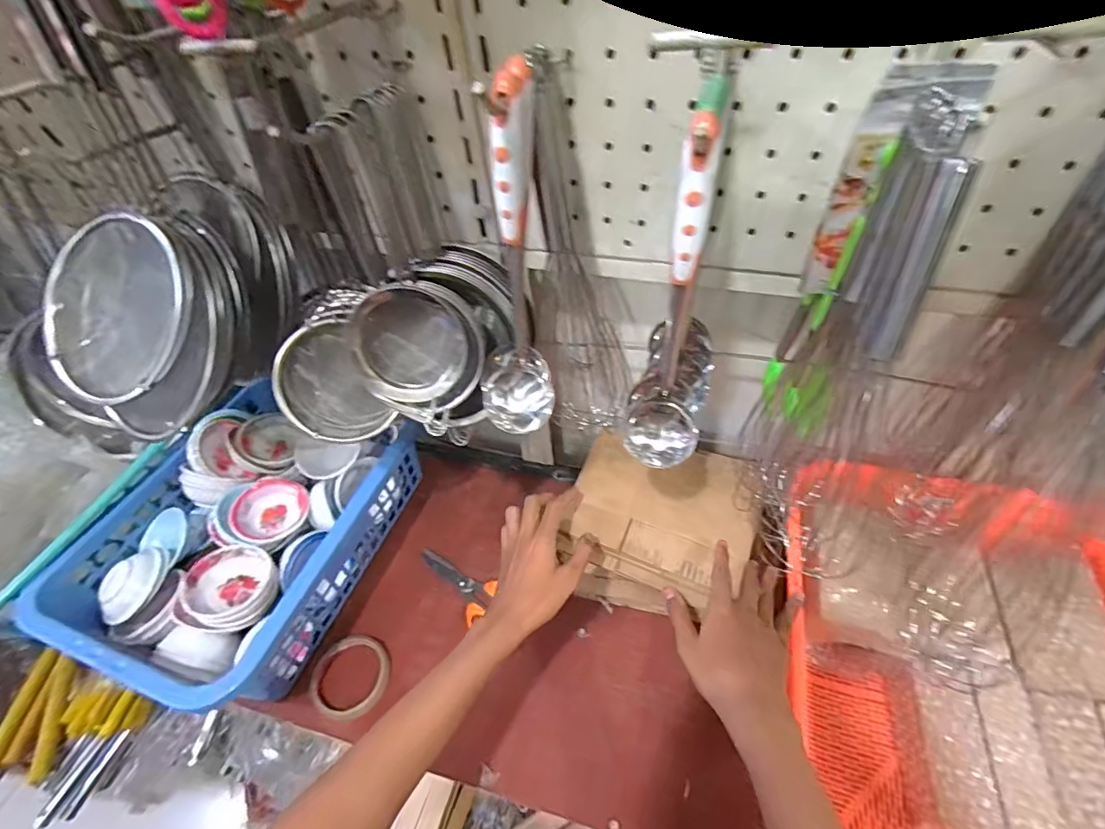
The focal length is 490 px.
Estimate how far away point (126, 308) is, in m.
0.418
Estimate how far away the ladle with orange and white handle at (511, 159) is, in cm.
36.1
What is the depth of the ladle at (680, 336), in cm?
33.4
